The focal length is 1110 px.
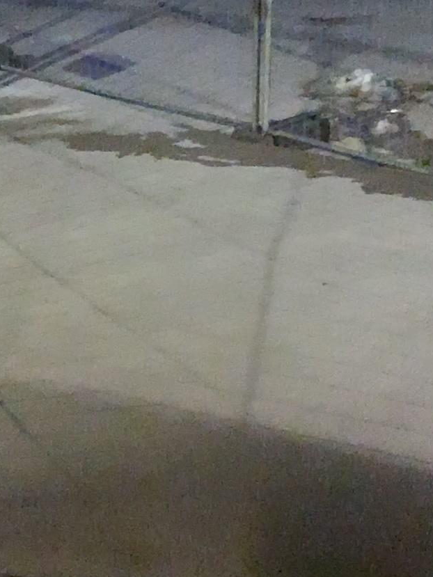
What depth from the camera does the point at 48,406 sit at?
319 cm

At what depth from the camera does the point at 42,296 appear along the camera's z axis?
409cm

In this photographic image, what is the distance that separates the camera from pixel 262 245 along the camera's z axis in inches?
184

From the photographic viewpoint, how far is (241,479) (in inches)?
109

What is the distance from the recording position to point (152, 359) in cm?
351

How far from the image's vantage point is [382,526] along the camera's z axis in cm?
256

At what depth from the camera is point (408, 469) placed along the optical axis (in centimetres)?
282
